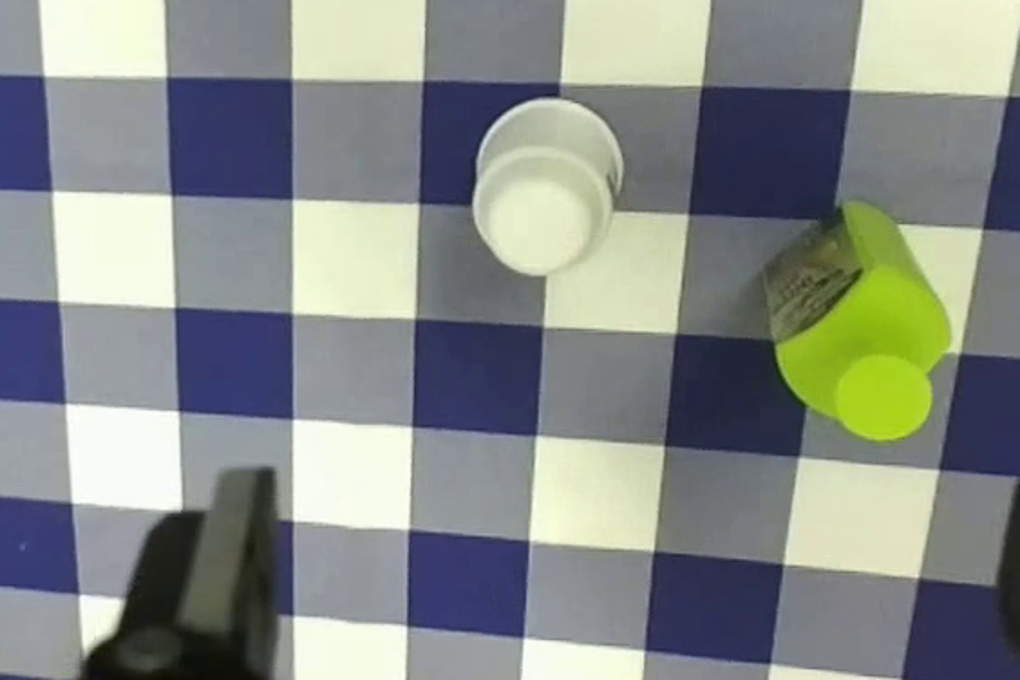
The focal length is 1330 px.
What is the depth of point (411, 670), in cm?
51.1
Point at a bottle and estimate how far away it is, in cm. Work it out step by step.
Position in the image: (861, 331)
Edges: (780, 371), (930, 287)
Size in pixels = sqrt((930 - 780)**2 + (371 - 287)**2) = 172 px
True size ~ 4.3 cm
Distance from the camera = focal length * true size / size in pixels = 1330 * 4.3 / 172 = 33.2 cm
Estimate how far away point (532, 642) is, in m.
0.497
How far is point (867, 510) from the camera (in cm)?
45.4
